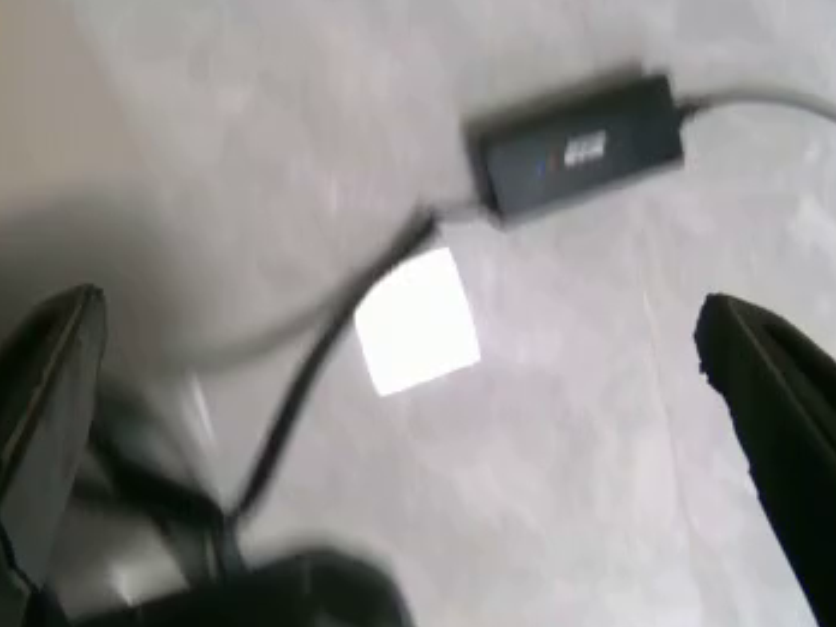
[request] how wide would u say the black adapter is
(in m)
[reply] about 0.096 meters
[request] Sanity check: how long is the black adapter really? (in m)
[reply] about 0.208 meters
